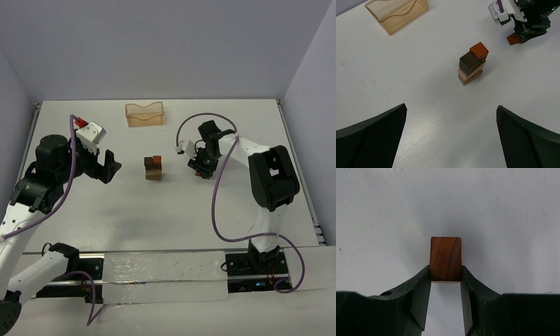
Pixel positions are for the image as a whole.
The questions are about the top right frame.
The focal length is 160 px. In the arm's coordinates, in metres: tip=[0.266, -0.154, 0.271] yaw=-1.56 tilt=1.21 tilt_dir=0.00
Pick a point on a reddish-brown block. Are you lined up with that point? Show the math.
Reddish-brown block: pixel (479, 51)
Going straight down, the gripper lands at: (453, 128)
Offset right in the image ≈ 0.054 m
Offset up in the image ≈ 0.149 m
Image right, in the arm's axes = (cos(yaw), sin(yaw)) = (cos(-1.56), sin(-1.56)) = (0.011, -1.000)
Image up, in the arm's axes = (-sin(yaw), cos(yaw)) = (1.000, 0.011)
Move = offset right × image right + offset up × image up = 0.054 × (0.011, -1.000) + 0.149 × (1.000, 0.011) = (0.150, -0.052) m
Target = tip + move = (0.266, -0.154) + (0.150, -0.052) = (0.416, -0.206) m
Distance to move = √(0.150² + (-0.052)²) = 0.159 m
Lined up (within 0.02 m)? 0.159 ≥ 0.02, so no
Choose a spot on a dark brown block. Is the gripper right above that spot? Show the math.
Dark brown block: pixel (468, 62)
Going straight down, the gripper lands at: (453, 128)
Offset right in the image ≈ 0.030 m
Offset up in the image ≈ 0.123 m
Image right, in the arm's axes = (cos(yaw), sin(yaw)) = (cos(-1.56), sin(-1.56)) = (0.011, -1.000)
Image up, in the arm's axes = (-sin(yaw), cos(yaw)) = (1.000, 0.011)
Move = offset right × image right + offset up × image up = 0.030 × (0.011, -1.000) + 0.123 × (1.000, 0.011) = (0.123, -0.029) m
Target = tip + move = (0.266, -0.154) + (0.123, -0.029) = (0.389, -0.183) m
Distance to move = √(0.123² + (-0.029)²) = 0.126 m
Lined up (within 0.02 m)? 0.126 ≥ 0.02, so no
